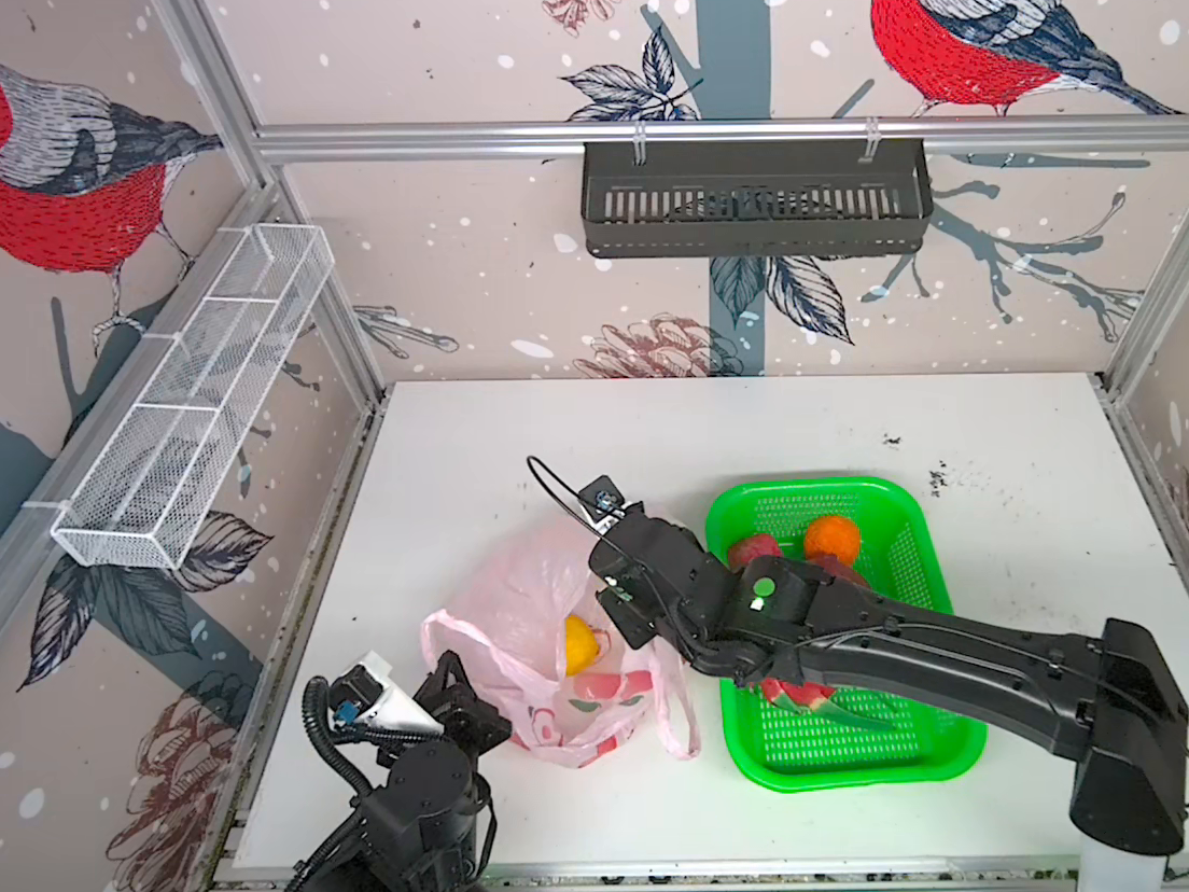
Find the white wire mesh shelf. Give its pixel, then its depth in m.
(185, 404), 0.797 m
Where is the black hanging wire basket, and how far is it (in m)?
(702, 198), 1.104 m
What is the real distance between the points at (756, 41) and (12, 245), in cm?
75.8
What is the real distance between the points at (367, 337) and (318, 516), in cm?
28.6
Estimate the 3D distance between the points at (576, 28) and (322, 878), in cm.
87.4
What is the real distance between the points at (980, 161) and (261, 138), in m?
0.908
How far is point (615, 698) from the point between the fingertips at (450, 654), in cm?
17.7
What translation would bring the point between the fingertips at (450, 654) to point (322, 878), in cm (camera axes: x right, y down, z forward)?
-2.9, 11.0, -19.4
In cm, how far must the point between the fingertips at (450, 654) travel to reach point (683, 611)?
31.1
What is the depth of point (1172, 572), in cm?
102.9
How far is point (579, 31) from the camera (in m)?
0.905
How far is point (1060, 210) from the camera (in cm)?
107.9
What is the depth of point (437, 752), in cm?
57.2
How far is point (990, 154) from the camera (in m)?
1.022
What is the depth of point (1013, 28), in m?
0.903
